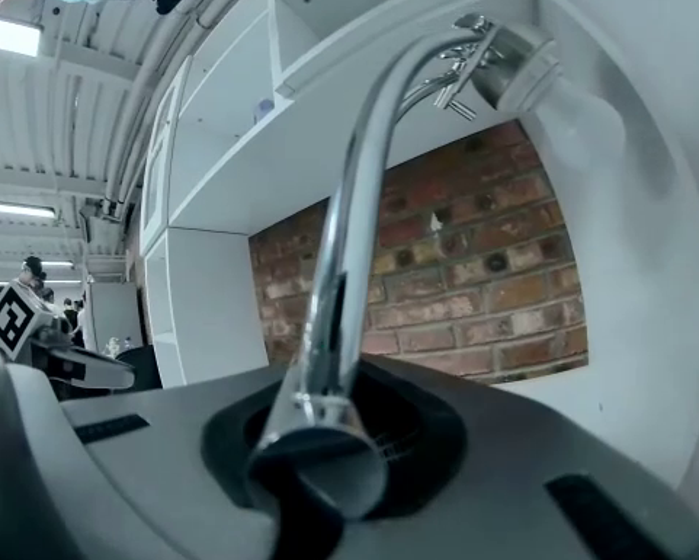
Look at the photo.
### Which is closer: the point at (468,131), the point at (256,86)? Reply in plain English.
The point at (468,131) is the nearer one.

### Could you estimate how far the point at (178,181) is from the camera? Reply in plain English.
It's roughly 421 millimeters from the lens.

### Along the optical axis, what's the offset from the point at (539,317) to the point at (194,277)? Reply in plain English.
Estimated 116 millimeters.

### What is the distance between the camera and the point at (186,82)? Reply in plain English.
It's roughly 418 millimeters from the lens.

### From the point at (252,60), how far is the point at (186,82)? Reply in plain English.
Best guess: 333 millimeters.

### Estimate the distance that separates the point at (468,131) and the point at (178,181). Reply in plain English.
Approximately 643 millimeters.

